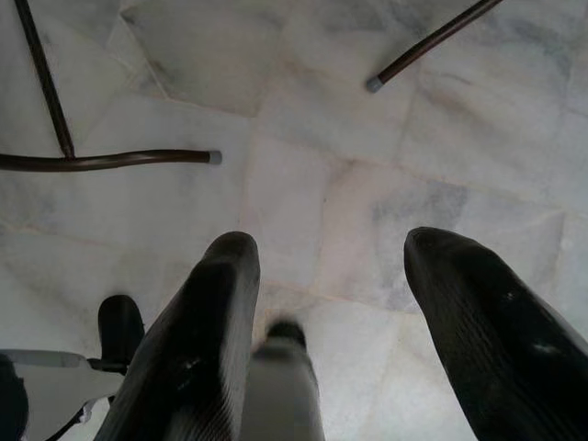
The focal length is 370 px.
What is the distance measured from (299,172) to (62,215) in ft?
1.38

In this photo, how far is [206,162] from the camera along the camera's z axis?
649 millimetres

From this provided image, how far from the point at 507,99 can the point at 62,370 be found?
0.79 meters

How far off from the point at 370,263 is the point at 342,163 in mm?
183

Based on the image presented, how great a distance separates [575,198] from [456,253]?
76.8 cm

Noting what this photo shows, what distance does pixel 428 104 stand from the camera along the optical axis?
670 millimetres

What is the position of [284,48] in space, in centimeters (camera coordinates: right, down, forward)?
(-1.6, -31.1, 67.5)

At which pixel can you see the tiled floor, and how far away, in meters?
[367,185], 0.667 meters

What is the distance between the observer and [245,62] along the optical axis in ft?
2.21

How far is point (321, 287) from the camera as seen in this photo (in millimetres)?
646

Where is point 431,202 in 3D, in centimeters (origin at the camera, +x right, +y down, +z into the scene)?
(24.9, -2.8, 66.7)

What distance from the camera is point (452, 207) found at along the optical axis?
2.190 ft

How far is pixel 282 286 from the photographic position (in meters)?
0.65

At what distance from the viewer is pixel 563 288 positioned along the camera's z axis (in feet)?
2.15

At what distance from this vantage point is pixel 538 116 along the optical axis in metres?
0.68
